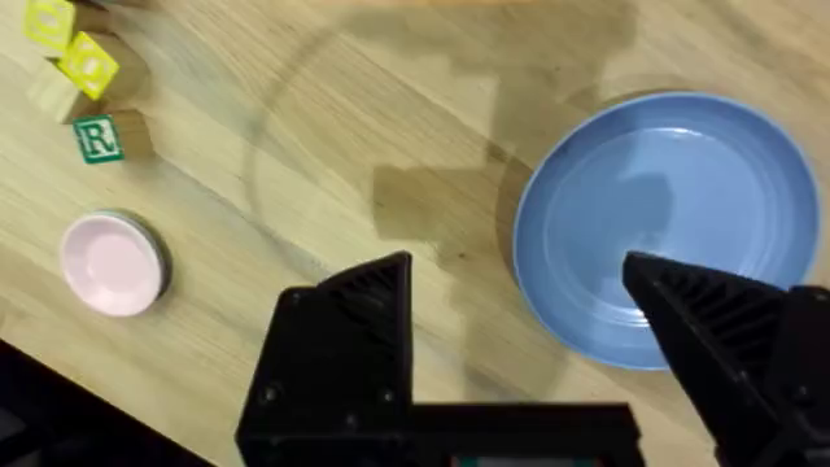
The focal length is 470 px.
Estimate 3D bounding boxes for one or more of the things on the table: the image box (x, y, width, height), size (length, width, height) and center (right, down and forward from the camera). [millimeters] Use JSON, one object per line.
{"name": "blue plate", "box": [514, 92, 306, 278], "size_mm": [174, 158, 17], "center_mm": [149, -3, 303]}

